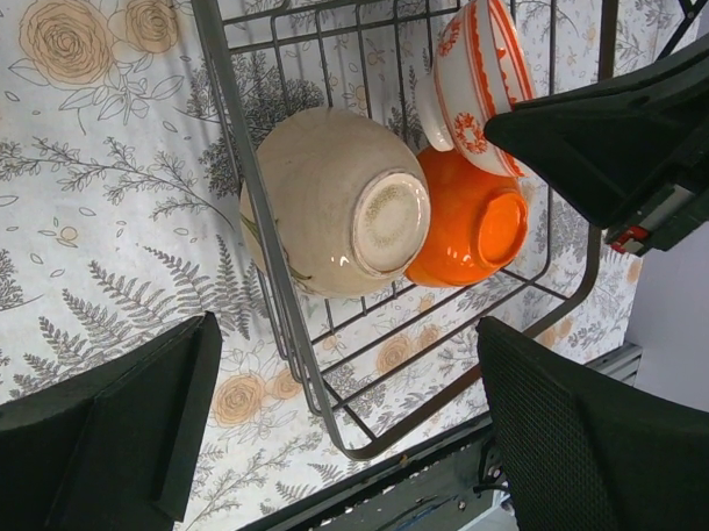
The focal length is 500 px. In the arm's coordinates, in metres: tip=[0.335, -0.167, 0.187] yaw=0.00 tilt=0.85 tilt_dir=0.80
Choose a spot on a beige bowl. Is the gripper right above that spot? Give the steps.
Beige bowl: at (344, 179)
Going straight down, the gripper lands at: (153, 217)
Offset right in the image ≈ 0.069 m
Offset up in the image ≈ 0.025 m
Image right, in the arm's axes = (cos(yaw), sin(yaw)) = (cos(0.00), sin(0.00)) = (1.000, 0.000)
Image up, in the arm's axes = (-sin(yaw), cos(yaw)) = (0.000, 1.000)
Move = offset right × image right + offset up × image up = 0.069 × (1.000, 0.000) + 0.025 × (0.000, 1.000) = (0.069, 0.025) m
Target = tip + move = (0.335, -0.167) + (0.069, 0.025) = (0.404, -0.142) m
Length of the move = √(0.069² + 0.025²) = 0.073 m
Lined up (within 0.02 m)? 0.073 ≥ 0.02, so no
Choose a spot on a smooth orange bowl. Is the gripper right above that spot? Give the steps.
Smooth orange bowl: at (478, 231)
Going straight down, the gripper lands at: (153, 217)
Offset right in the image ≈ 0.186 m
Offset up in the image ≈ -0.021 m
Image right, in the arm's axes = (cos(yaw), sin(yaw)) = (cos(0.00), sin(0.00)) = (1.000, 0.000)
Image up, in the arm's axes = (-sin(yaw), cos(yaw)) = (0.000, 1.000)
Move = offset right × image right + offset up × image up = 0.186 × (1.000, 0.000) + (-0.021) × (0.000, 1.000) = (0.186, -0.021) m
Target = tip + move = (0.335, -0.167) + (0.186, -0.021) = (0.521, -0.188) m
Length of the move = √(0.186² + (-0.021)²) = 0.187 m
Lined up (within 0.02 m)? 0.187 ≥ 0.02, so no
